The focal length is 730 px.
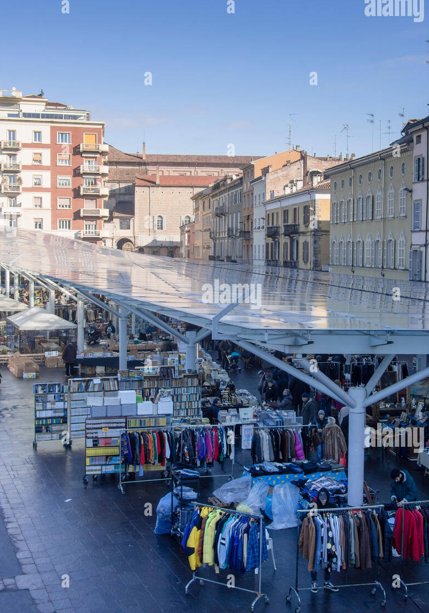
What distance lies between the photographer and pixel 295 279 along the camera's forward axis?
27.2 meters

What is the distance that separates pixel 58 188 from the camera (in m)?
62.8

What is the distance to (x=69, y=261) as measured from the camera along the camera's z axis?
91.3 ft

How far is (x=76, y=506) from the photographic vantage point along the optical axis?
38.2ft

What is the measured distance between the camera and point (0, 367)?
86.7 ft

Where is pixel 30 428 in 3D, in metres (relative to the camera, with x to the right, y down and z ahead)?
(-4.23, 2.81, 16.88)

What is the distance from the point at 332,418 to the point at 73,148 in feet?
178

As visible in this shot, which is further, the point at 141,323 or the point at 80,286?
the point at 141,323

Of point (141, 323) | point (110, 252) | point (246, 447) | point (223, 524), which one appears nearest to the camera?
point (223, 524)

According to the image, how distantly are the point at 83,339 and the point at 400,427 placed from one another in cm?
1411

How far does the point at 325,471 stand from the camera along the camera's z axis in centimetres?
1125

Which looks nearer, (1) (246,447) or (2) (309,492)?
(2) (309,492)

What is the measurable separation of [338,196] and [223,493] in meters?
31.8

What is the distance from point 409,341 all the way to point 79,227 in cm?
5569

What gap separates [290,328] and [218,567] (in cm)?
312

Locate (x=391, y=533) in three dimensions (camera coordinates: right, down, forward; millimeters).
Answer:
(2170, 2771, 8861)

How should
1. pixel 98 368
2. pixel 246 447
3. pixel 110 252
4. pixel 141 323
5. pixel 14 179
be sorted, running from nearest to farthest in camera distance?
pixel 246 447
pixel 98 368
pixel 141 323
pixel 110 252
pixel 14 179

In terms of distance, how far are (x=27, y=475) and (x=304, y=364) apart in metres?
5.71

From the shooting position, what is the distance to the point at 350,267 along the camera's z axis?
1551 inches

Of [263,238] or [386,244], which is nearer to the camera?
[386,244]

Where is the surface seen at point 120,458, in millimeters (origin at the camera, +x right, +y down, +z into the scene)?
(-1612, 2597, 12550)

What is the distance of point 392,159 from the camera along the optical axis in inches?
1346

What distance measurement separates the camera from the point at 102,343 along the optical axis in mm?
28794
